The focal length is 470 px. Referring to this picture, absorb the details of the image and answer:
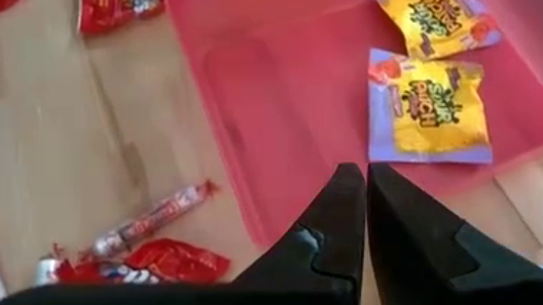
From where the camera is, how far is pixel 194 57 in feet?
1.082

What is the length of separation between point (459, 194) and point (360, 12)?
16.2 centimetres

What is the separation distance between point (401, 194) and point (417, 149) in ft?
0.748

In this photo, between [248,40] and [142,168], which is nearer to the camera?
[142,168]

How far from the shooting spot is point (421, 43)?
0.331m

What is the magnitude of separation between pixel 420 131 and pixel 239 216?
0.130 m

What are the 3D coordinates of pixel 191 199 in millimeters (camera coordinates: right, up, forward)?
(-47, -28, 294)

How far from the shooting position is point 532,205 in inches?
11.53

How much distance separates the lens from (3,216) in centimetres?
30.2

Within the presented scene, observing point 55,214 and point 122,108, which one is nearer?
point 55,214

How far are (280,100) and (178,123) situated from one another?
7.0 centimetres

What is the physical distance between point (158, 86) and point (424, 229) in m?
0.288

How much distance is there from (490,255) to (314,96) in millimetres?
271

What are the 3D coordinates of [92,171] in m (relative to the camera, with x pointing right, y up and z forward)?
(-0.111, -0.011, 0.312)

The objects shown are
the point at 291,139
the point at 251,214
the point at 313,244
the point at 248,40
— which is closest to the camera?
the point at 313,244

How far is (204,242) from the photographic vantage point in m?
0.292

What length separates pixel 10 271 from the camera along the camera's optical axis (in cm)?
28.8

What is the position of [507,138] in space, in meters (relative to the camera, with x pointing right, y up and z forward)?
(0.167, 0.010, 0.312)

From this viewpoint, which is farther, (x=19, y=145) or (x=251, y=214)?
(x=19, y=145)

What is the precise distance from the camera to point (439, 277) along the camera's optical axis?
62mm

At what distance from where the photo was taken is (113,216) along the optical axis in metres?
0.299

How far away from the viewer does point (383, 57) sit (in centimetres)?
32.0

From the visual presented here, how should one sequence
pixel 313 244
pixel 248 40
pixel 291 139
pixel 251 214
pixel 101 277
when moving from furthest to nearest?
pixel 248 40 → pixel 291 139 → pixel 251 214 → pixel 101 277 → pixel 313 244
